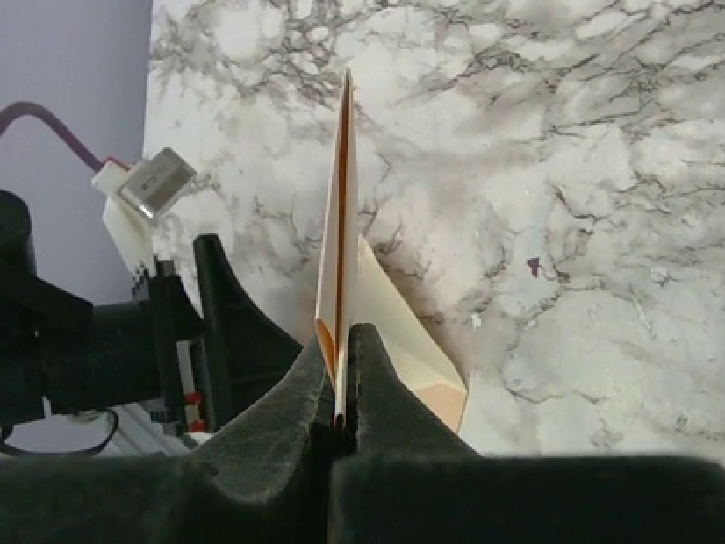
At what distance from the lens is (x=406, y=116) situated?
0.388 m

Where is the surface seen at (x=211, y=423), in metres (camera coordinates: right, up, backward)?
(-0.076, -0.077, -0.353)

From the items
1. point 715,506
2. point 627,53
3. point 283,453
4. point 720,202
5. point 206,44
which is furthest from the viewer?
point 206,44

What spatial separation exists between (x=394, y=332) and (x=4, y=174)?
50.1 centimetres

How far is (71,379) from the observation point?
0.353m

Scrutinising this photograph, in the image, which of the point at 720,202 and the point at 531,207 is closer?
the point at 720,202

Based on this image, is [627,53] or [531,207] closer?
[627,53]

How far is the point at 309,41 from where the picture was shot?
466 mm

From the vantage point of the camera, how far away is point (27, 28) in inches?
26.63

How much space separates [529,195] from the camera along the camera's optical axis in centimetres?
32.1

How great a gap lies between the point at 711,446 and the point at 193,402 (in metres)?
0.245

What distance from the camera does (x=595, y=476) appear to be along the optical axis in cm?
3.4

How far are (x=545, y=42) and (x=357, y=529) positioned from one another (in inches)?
12.41

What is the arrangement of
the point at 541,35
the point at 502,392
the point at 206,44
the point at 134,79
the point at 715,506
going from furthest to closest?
1. the point at 134,79
2. the point at 206,44
3. the point at 502,392
4. the point at 541,35
5. the point at 715,506

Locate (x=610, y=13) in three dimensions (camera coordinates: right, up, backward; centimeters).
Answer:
(10.5, 11.0, -28.5)

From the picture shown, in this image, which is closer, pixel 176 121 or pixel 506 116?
pixel 506 116

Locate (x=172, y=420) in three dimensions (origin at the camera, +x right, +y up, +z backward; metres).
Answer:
(-0.098, -0.077, -0.362)

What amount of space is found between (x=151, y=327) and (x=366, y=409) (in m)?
0.293

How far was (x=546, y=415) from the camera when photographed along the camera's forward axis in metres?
0.314

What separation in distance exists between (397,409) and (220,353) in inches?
10.54

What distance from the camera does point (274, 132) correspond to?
1.651 feet

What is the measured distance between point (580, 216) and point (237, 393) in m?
0.190

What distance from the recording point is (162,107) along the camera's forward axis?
677 millimetres
